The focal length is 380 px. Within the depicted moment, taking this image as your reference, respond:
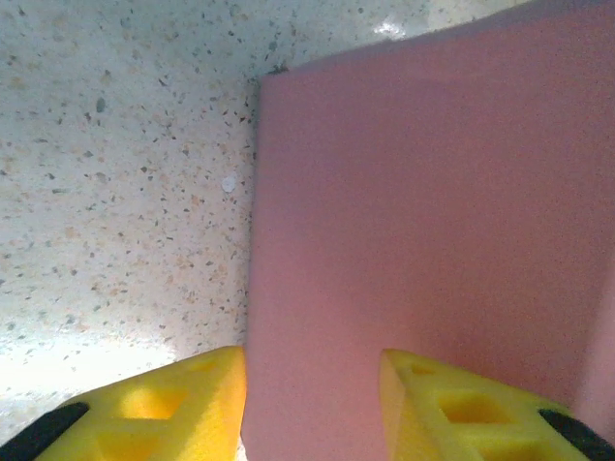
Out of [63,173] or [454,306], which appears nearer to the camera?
[454,306]

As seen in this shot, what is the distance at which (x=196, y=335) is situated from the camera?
19.4cm

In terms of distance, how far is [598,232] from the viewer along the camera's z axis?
0.06 metres

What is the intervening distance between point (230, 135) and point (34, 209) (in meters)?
0.09

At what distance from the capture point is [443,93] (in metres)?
0.09

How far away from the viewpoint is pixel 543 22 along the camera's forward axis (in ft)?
0.23

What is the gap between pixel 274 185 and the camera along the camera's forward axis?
0.17m

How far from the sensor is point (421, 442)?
60 mm

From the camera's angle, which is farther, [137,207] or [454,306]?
[137,207]

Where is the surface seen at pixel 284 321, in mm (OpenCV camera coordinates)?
(-10, 40, 169)

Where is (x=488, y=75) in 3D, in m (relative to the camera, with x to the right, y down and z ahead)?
(0.039, -0.033, 0.080)

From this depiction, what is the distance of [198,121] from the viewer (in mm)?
172

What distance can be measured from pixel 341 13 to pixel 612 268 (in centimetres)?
19.1

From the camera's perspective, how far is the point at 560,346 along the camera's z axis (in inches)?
2.74

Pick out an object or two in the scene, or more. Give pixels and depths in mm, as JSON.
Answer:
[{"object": "pink outer wall", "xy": [423, 192], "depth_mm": 96}]

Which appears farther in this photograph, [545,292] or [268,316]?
[268,316]

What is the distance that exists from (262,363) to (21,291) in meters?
0.11
